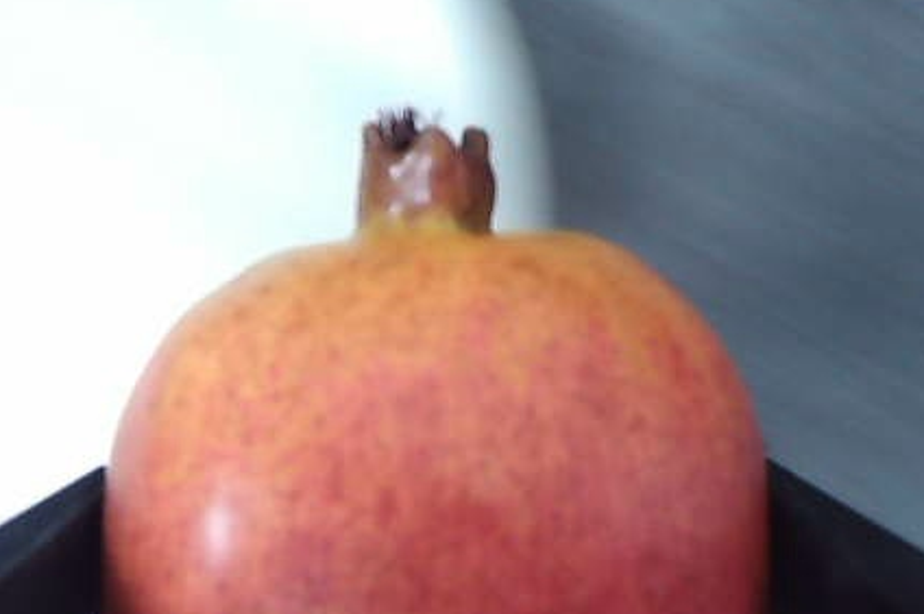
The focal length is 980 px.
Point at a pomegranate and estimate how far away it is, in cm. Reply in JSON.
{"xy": [436, 497], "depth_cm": 8.8}
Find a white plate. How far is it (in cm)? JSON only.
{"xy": [77, 7], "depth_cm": 20.8}
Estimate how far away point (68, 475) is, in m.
0.207
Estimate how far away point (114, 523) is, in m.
0.103
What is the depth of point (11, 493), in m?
0.209
